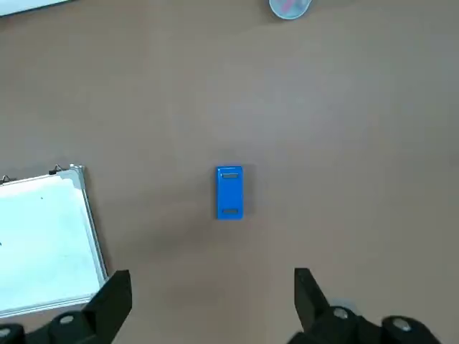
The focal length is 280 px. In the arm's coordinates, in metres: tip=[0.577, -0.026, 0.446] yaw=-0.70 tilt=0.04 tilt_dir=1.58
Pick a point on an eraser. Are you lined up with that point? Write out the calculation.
Eraser: at (229, 191)
Spot straight below the gripper: (232, 183)
Gap right in the image ≈ -0.006 m
Gap up in the image ≈ -0.017 m
Image right, in the arm's axes = (cos(yaw), sin(yaw)) = (cos(-0.70), sin(-0.70)) = (0.765, -0.644)
Image up, in the arm's axes = (-sin(yaw), cos(yaw)) = (0.644, 0.765)
Move = gap right × image right + gap up × image up = -0.006 × (0.765, -0.644) + (-0.017) × (0.644, 0.765) = (-0.016, -0.009) m
Target = tip + move = (0.577, -0.026) + (-0.016, -0.009) = (0.561, -0.035) m
Length of the move = √((-0.016)² + (-0.009)²) = 0.018 m
Lined up (within 0.02 m)? 0.018 < 0.02, so yes
